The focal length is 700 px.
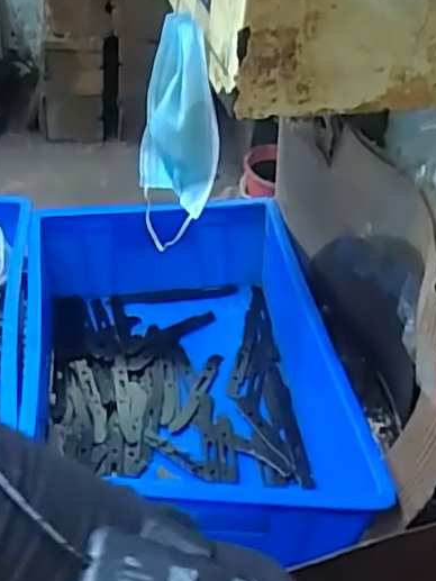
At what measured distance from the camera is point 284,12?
449 millimetres

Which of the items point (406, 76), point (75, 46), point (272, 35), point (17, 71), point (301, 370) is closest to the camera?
point (272, 35)

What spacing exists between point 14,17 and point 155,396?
2074 mm

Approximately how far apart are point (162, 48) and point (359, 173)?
0.704ft

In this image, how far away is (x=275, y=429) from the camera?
0.770 metres

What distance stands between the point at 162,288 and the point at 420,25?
51.8 centimetres

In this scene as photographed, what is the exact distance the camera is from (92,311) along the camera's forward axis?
2.961 ft

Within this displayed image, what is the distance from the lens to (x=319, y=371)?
0.685 metres

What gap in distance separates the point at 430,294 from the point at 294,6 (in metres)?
0.227

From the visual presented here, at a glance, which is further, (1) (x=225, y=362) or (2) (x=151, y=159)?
(1) (x=225, y=362)

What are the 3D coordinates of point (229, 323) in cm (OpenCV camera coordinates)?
(1.4, 4.0, 89.2)

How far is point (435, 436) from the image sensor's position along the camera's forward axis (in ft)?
1.838

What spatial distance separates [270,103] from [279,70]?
0.028 m

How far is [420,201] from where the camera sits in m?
0.593

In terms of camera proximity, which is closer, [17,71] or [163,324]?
[163,324]

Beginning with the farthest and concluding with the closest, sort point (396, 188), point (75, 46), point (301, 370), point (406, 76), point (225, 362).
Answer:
point (75, 46)
point (225, 362)
point (301, 370)
point (396, 188)
point (406, 76)

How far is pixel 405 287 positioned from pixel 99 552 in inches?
16.25

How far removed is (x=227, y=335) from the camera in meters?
0.872

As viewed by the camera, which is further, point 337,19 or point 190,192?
point 190,192

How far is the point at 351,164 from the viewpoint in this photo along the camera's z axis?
0.654m

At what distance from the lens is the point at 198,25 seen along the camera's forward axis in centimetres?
52.2

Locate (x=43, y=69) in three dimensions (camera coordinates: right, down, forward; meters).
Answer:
(-0.544, -0.689, 2.103)

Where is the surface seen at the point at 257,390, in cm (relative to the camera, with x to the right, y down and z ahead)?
(4.4, 11.1, 81.0)
